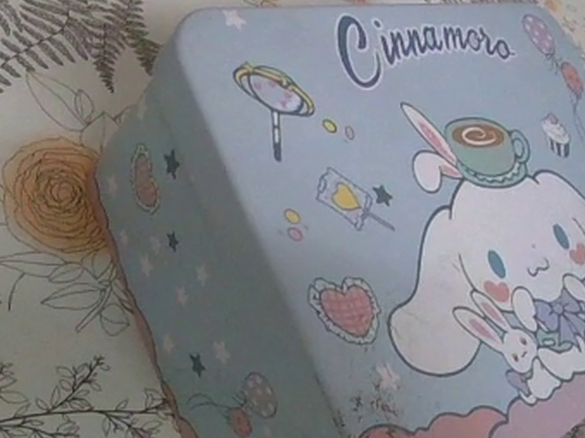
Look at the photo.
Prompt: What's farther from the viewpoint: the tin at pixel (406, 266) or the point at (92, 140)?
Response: the point at (92, 140)

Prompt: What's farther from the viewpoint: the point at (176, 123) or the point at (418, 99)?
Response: the point at (418, 99)

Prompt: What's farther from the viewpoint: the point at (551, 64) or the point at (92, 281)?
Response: the point at (551, 64)

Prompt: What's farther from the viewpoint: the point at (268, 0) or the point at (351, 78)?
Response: the point at (268, 0)

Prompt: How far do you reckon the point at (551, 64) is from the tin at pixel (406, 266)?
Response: 12.3 centimetres

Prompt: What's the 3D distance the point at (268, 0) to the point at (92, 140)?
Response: 11.8 centimetres

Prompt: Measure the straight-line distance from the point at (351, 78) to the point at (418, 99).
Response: 2.4 centimetres

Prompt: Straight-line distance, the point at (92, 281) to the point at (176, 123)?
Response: 6.6 centimetres

